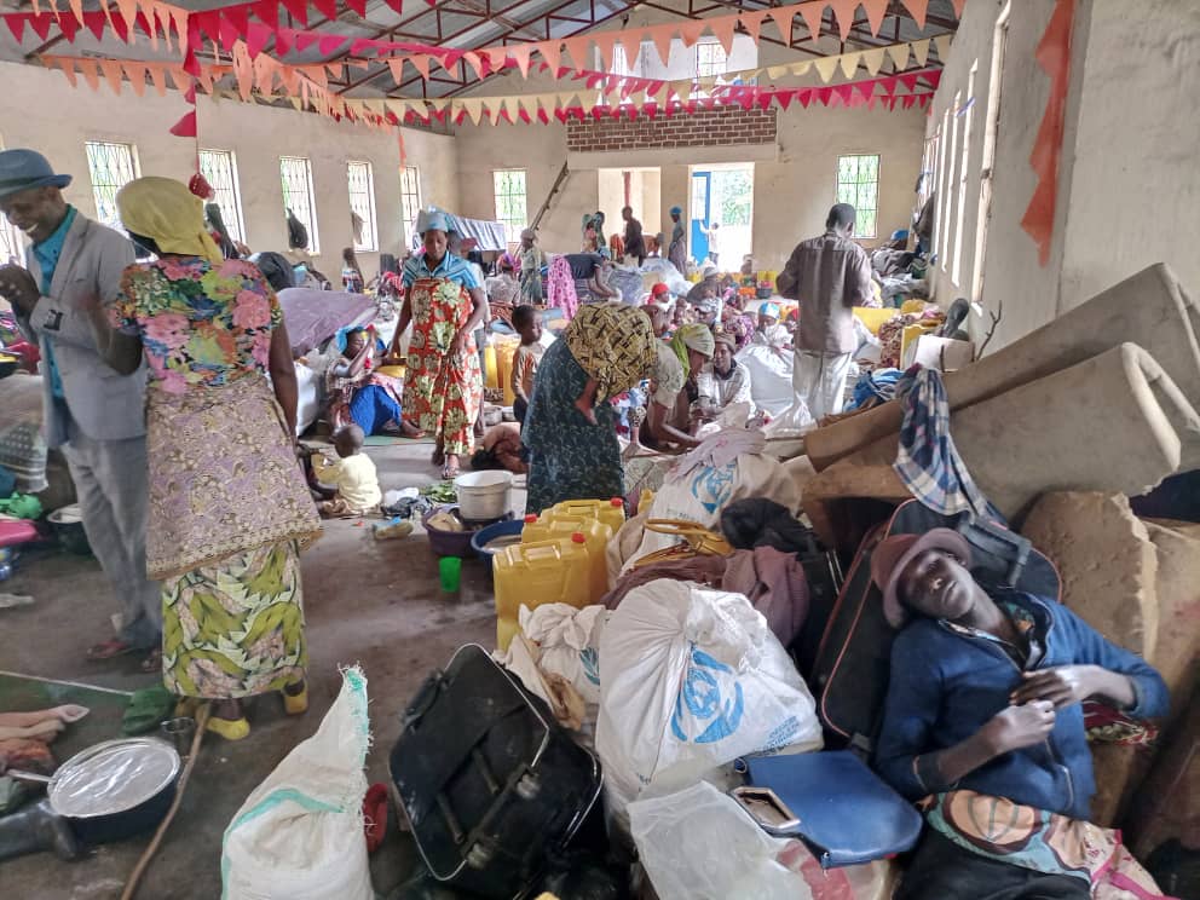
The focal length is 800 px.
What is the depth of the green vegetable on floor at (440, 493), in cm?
525.4
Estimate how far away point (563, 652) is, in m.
2.26
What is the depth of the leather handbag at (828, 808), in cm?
159.3
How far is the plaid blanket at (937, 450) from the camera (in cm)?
199.4
